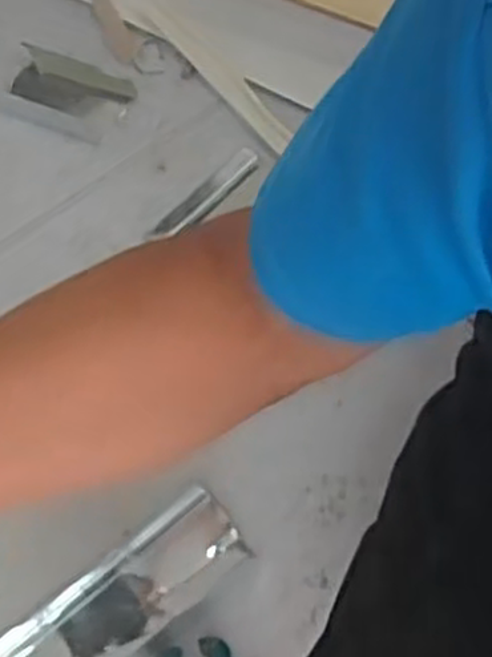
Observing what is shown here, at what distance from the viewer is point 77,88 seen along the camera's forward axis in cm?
94.6

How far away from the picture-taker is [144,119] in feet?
3.02

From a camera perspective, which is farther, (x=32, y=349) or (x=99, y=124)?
(x=99, y=124)

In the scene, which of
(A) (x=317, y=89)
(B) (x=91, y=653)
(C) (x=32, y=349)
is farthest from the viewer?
(A) (x=317, y=89)

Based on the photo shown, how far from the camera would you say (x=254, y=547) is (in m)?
0.74

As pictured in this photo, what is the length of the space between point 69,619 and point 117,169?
0.40m

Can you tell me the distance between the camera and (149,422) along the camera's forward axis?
38.7 cm

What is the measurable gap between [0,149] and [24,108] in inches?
1.88

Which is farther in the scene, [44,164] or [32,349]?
[44,164]

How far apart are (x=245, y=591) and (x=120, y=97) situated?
1.618 feet

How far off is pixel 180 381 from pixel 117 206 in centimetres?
51.1

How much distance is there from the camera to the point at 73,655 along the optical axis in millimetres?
736

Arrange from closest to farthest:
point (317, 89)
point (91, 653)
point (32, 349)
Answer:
point (32, 349)
point (91, 653)
point (317, 89)

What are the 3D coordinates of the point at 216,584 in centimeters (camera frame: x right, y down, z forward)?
(-2.1, 19.1, 73.3)

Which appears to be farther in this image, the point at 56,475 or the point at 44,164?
the point at 44,164

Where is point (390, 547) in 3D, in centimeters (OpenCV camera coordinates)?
(6.3, 9.4, 41.3)

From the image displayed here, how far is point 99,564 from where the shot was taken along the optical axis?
76.0cm

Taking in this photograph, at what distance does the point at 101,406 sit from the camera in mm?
373

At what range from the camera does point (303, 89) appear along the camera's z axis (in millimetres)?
868

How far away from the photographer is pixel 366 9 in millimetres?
823

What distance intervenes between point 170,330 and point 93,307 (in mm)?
32

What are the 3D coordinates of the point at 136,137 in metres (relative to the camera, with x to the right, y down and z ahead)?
(-0.110, -0.192, 0.921)

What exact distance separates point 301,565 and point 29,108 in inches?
20.21
